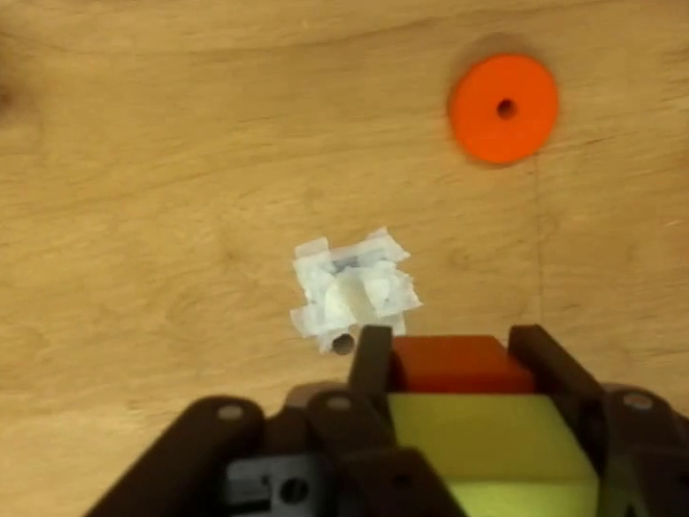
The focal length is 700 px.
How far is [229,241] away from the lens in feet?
0.85

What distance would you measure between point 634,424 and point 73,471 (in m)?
0.23

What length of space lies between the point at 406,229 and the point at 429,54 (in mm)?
63

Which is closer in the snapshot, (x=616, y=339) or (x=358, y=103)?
(x=358, y=103)

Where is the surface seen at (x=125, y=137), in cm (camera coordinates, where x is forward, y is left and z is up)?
(24.5, 7.6, 4.2)

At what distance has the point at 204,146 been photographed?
0.815 ft

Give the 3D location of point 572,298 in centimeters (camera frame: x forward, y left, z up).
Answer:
(28.1, -9.0, -1.6)

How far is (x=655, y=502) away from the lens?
0.307 ft

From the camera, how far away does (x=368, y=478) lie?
95 mm

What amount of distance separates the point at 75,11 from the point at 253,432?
0.17 metres

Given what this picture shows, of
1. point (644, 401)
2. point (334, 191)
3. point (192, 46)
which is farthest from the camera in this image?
point (334, 191)

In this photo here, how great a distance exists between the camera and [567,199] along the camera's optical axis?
10.56 inches

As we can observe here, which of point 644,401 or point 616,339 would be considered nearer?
point 644,401

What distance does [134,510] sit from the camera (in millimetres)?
94

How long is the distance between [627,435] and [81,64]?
203 mm

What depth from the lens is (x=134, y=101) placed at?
241 millimetres

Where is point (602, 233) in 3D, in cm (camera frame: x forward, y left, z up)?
(27.4, -9.9, 1.0)

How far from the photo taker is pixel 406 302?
27.3 cm

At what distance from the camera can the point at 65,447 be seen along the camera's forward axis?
0.913 feet

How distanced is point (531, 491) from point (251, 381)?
0.17 meters

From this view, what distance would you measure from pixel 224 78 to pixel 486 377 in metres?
0.14

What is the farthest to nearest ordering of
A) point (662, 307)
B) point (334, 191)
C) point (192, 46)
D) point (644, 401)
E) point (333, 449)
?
1. point (662, 307)
2. point (334, 191)
3. point (192, 46)
4. point (644, 401)
5. point (333, 449)
